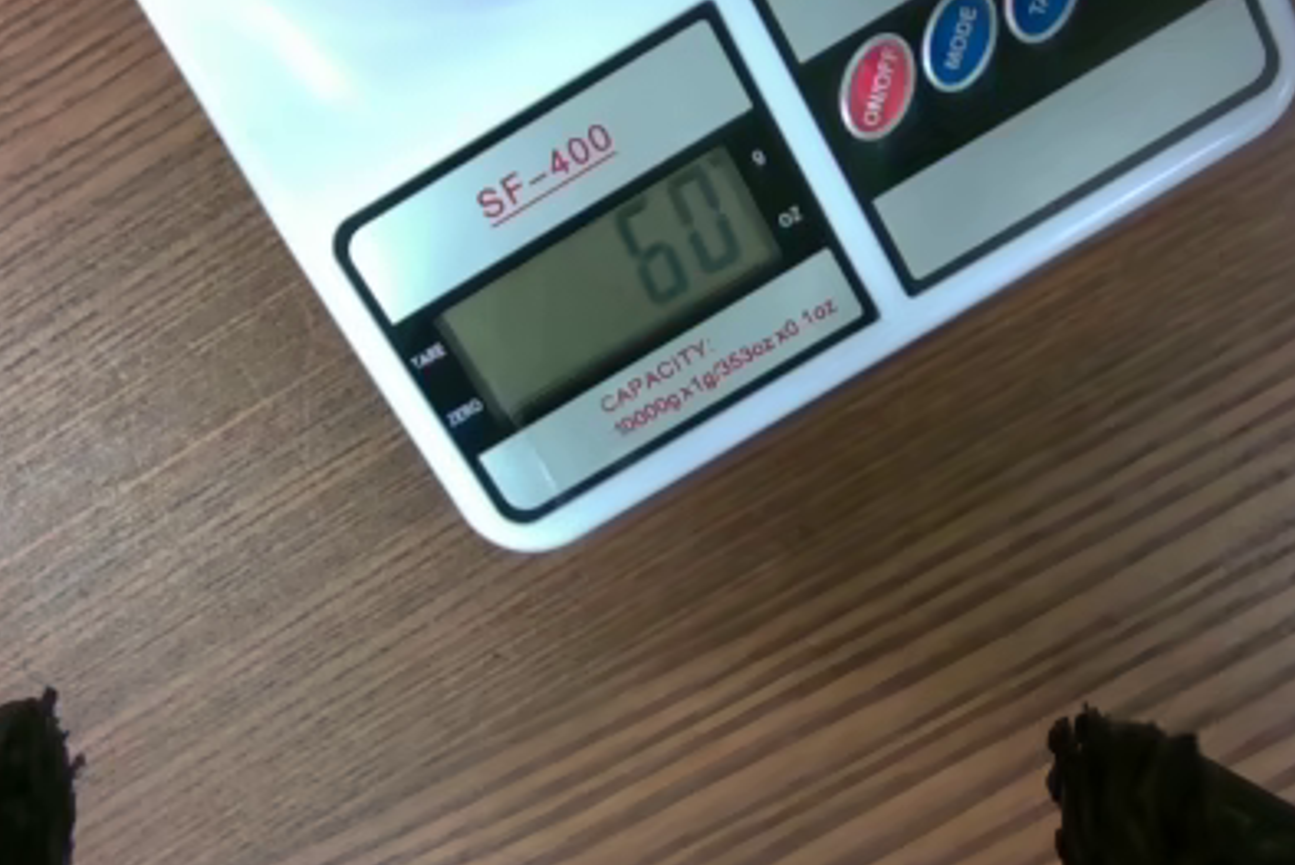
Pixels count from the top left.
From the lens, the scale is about 16.1 cm away.
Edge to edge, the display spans 1.9 cm.
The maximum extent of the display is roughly 5.0 cm.
